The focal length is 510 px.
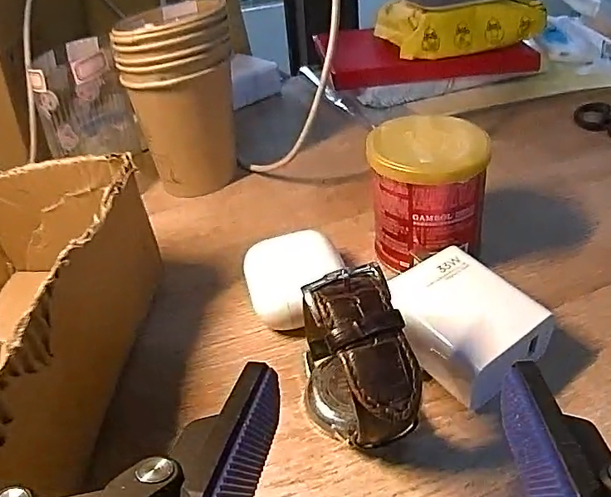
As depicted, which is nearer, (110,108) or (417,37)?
(110,108)

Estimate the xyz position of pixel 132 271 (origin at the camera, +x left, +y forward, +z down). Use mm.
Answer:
(77, 219, 10)

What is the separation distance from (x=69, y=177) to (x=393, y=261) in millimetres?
166

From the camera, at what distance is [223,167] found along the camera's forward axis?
0.321m

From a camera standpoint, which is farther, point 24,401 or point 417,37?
point 417,37

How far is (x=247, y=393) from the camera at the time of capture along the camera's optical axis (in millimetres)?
107

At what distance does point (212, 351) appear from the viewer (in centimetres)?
22.1

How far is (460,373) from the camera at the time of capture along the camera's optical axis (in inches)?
6.71

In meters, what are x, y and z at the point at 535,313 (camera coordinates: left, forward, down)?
(-0.085, 0.176, 0.025)

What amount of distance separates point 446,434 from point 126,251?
0.149 metres

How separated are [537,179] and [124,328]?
0.248 m

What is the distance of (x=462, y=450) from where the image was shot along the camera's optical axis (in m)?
0.167

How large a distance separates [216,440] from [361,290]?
7.2 cm

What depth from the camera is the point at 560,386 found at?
7.05 inches

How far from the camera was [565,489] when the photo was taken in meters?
0.069

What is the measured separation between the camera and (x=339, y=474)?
0.550 ft
